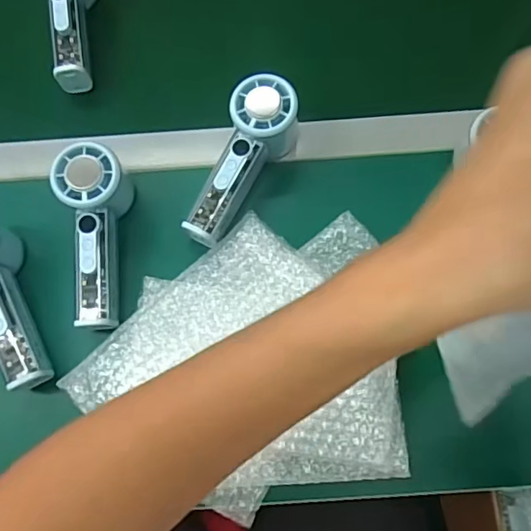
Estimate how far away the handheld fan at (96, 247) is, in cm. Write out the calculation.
Edges: (84, 141), (116, 328)
Real size: about 16.5 cm
Size in pixels = sqrt((116 - 84)^2 + (328 - 141)^2) = 190 px
Focal length: about 520 px
Distance from the camera = focal length * real size / size in pixels = 520 * 16.5 / 190 = 45.2 cm
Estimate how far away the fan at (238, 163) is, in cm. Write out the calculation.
Edges: (277, 75), (210, 247)
Real size: about 16.4 cm
Size in pixels = sqrt((277 - 210)^2 + (247 - 75)^2) = 185 px
Distance from the camera = focal length * real size / size in pixels = 520 * 16.4 / 185 = 46.1 cm
